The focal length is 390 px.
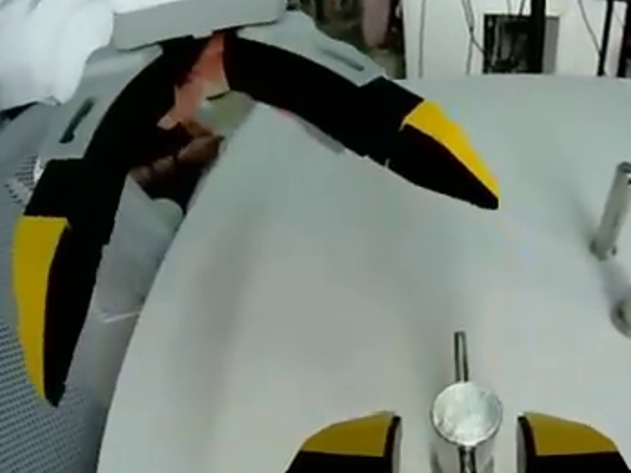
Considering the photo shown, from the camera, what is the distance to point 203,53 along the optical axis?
0.16 m

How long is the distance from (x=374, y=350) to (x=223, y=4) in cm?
17.1

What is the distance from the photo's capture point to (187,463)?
0.16 metres

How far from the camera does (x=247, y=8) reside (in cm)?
13.8

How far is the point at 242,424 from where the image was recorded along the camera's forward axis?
171mm

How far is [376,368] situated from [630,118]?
1.262 feet

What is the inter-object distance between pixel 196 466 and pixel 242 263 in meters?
0.14

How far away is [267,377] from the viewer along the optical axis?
7.41 inches

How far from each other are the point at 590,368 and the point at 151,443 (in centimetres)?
22.8

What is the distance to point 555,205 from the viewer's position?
229 millimetres

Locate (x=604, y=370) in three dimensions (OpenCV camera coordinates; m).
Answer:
(0.131, 0.065, 0.135)

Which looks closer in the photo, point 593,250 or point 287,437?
point 287,437

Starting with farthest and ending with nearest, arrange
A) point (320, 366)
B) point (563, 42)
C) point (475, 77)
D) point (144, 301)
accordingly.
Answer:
point (563, 42)
point (475, 77)
point (144, 301)
point (320, 366)

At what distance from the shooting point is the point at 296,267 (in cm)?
24.5

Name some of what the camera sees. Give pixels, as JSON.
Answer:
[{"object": "cotter pin", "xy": [461, 354]}]

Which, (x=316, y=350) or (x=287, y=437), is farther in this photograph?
(x=316, y=350)

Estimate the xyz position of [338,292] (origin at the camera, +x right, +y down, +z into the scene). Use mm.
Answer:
(13, 32, 220)

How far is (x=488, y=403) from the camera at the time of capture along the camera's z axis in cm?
8.8
